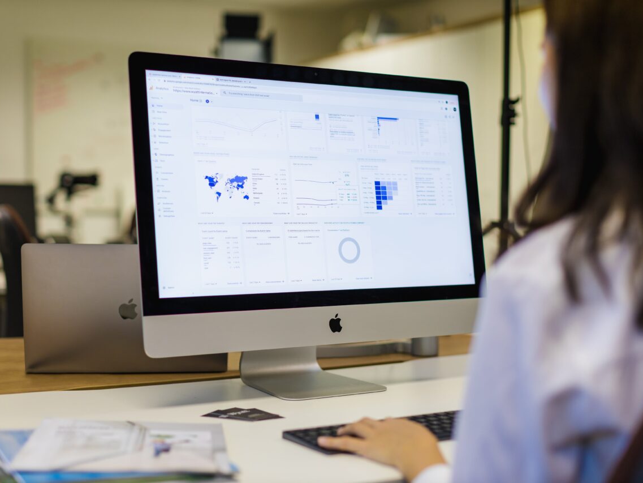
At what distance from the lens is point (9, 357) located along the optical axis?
1.30m

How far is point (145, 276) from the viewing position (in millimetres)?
898

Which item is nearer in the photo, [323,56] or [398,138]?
[398,138]

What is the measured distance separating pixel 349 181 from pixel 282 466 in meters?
0.47

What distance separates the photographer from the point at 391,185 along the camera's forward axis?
42.5 inches

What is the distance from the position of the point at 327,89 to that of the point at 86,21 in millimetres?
4421

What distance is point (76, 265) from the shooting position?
3.72 feet

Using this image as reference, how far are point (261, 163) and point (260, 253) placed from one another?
0.12m

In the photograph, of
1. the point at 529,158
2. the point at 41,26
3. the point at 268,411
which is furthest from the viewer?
the point at 41,26

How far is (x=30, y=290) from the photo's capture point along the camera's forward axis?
1.13 metres

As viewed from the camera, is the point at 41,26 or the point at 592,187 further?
the point at 41,26

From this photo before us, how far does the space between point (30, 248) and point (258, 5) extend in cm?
466

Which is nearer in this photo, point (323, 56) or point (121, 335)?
point (121, 335)

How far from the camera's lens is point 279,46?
5.66 meters

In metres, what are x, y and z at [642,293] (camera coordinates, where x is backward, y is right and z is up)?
(-0.44, 0.19, -0.03)

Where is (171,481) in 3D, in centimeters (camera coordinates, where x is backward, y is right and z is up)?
(-63, -13, -21)

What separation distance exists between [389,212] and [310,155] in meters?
0.15

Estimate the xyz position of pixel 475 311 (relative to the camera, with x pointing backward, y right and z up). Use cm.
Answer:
(-113, 24, -11)

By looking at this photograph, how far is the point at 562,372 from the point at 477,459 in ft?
0.29

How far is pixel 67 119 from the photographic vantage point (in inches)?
192

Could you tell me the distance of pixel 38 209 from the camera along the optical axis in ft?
15.8

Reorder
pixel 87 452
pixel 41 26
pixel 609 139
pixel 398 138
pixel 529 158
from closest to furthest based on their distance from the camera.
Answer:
pixel 609 139 → pixel 87 452 → pixel 398 138 → pixel 529 158 → pixel 41 26

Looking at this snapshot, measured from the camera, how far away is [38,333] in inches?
44.5
